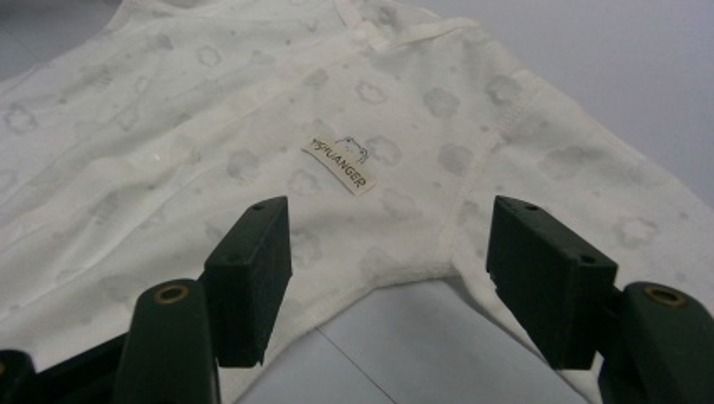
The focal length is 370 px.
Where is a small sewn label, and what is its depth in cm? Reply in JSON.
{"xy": [330, 154], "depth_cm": 17.2}
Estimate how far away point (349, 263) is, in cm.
14.4
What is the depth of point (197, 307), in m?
0.063
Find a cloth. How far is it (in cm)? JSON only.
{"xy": [159, 125], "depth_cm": 18.1}
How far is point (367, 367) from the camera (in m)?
0.126
